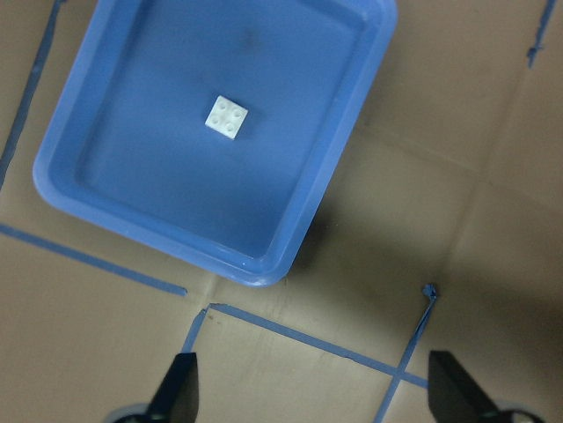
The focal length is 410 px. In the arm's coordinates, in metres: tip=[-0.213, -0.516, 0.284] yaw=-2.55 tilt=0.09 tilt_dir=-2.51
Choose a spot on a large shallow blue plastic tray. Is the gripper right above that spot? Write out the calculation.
Large shallow blue plastic tray: pixel (129, 160)
Spot straight below the gripper: (271, 239)
Gap right in the picture ≈ -0.146 m
Gap up in the picture ≈ 0.086 m
Picture right, in the arm's axes = (cos(yaw), sin(yaw)) = (cos(-2.55), sin(-2.55)) = (-0.830, -0.558)
Picture up, in the arm's axes = (-sin(yaw), cos(yaw)) = (0.558, -0.830)
Move = gap right × picture right + gap up × picture up = -0.146 × (-0.830, -0.558) + 0.086 × (0.558, -0.830) = (0.169, 0.010) m
New position = tip + move = (-0.213, -0.516) + (0.169, 0.010) = (-0.044, -0.506) m
Length of the move = √(0.169² + 0.010²) = 0.169 m
Lined up (within 0.02 m)? 0.169 ≥ 0.02, so no
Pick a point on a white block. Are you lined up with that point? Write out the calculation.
White block: pixel (225, 118)
Spot straight below the gripper: (271, 239)
Gap right in the picture ≈ -0.047 m
Gap up in the picture ≈ 0.128 m
Picture right, in the arm's axes = (cos(yaw), sin(yaw)) = (cos(-2.55), sin(-2.55)) = (-0.830, -0.558)
Picture up, in the arm's axes = (-sin(yaw), cos(yaw)) = (0.558, -0.830)
Move = gap right × picture right + gap up × picture up = -0.047 × (-0.830, -0.558) + 0.128 × (0.558, -0.830) = (0.110, -0.080) m
New position = tip + move = (-0.213, -0.516) + (0.110, -0.080) = (-0.103, -0.596) m
Length of the move = √(0.110² + (-0.080)²) = 0.136 m
Lined up (within 0.02 m)? 0.136 ≥ 0.02, so no
